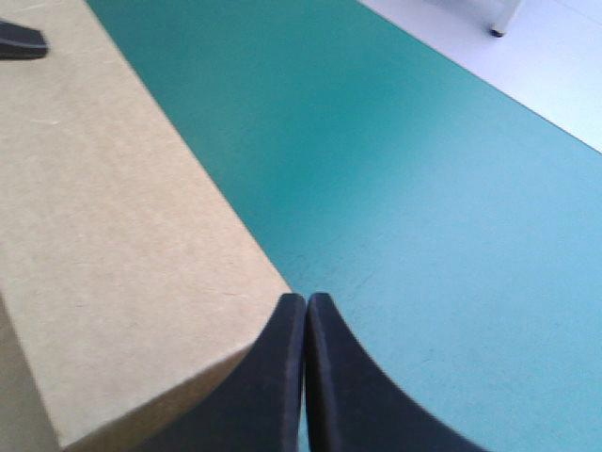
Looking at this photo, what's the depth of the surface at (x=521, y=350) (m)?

The surface at (x=521, y=350) sits about 0.393 metres away.

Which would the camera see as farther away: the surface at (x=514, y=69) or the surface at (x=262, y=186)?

Probably the surface at (x=514, y=69).

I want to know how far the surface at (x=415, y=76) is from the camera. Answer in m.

Depth: 0.546 metres.

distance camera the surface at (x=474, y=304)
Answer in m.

It's roughly 0.410 metres from the lens.

